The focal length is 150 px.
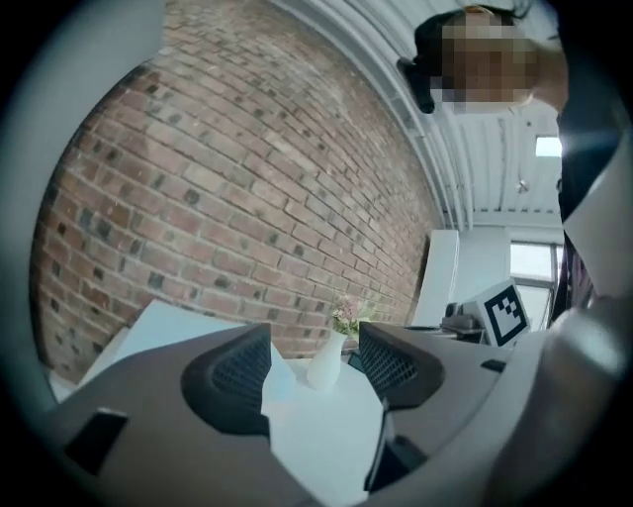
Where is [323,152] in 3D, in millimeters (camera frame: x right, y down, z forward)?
(31, -417, 570)

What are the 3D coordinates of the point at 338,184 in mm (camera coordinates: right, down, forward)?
(99, -296, 631)

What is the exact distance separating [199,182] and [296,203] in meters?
0.313

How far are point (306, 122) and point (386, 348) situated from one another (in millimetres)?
734

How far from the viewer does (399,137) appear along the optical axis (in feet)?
3.333

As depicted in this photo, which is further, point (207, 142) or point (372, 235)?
point (372, 235)

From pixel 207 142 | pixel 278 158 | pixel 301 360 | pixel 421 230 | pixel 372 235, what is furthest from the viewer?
pixel 421 230

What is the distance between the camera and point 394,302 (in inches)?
41.68

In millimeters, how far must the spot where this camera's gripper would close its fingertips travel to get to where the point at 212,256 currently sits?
402

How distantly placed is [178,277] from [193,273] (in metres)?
0.044

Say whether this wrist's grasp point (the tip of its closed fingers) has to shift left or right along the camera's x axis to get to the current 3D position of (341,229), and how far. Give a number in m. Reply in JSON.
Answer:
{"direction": "right", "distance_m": 0.104}

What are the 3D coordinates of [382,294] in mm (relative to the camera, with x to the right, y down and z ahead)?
(436, 288, 929)

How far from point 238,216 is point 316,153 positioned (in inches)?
15.60

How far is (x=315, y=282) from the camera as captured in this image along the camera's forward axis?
591 mm

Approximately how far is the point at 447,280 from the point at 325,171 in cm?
142.8

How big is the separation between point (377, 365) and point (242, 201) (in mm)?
477

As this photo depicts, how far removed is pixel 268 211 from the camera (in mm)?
461

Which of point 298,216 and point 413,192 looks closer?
point 298,216

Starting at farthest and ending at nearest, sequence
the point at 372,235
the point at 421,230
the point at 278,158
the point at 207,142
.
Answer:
the point at 421,230 → the point at 372,235 → the point at 278,158 → the point at 207,142

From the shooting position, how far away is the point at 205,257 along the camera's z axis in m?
0.362

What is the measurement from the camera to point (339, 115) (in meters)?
0.608

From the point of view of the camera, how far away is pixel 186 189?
31.5 centimetres

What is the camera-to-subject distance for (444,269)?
1.177m

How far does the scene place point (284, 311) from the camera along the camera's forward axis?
517 millimetres

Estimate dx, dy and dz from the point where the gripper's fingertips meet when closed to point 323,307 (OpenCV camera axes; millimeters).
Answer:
(24, 191, 518)

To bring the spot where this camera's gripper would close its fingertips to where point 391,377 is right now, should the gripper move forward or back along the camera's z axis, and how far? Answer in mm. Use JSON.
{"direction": "back", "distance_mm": 53}

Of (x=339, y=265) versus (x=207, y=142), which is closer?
(x=207, y=142)
